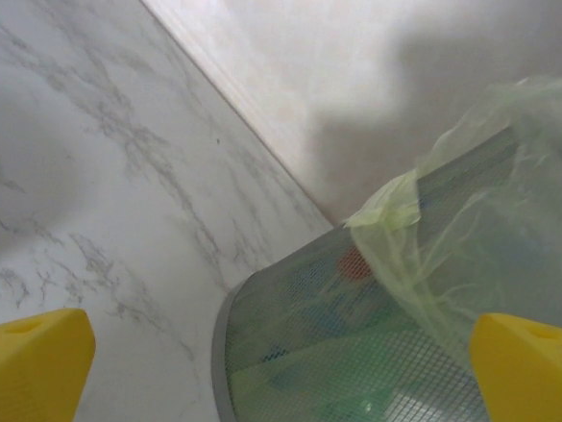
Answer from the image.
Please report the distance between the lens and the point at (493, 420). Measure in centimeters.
8.7 centimeters
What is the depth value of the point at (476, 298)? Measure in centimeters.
17.8 centimeters
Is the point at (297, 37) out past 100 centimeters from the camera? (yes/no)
no
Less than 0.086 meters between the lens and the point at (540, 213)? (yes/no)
no
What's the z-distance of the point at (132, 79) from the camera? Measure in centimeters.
39.5 centimeters
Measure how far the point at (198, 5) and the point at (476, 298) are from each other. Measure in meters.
0.471 meters
